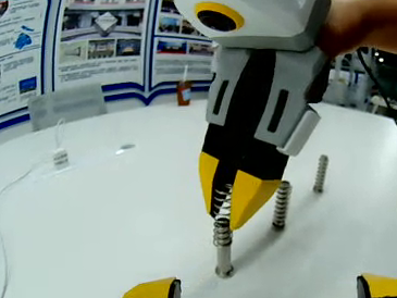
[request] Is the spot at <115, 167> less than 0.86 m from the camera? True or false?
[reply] true
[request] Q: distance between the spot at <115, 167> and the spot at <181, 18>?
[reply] 2.40 m
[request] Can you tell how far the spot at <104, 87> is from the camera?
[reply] 2.05 m
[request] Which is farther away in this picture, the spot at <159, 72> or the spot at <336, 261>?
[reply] the spot at <159, 72>
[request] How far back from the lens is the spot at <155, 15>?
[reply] 2.10 m
